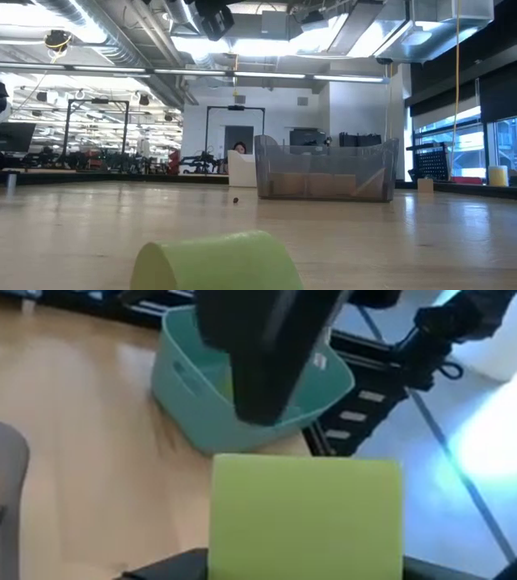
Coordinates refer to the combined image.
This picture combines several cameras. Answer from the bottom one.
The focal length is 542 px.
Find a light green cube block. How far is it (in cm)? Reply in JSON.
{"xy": [306, 547], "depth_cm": 9.8}
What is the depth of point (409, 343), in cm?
81.7
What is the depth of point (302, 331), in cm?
16.5
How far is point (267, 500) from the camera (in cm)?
10.1
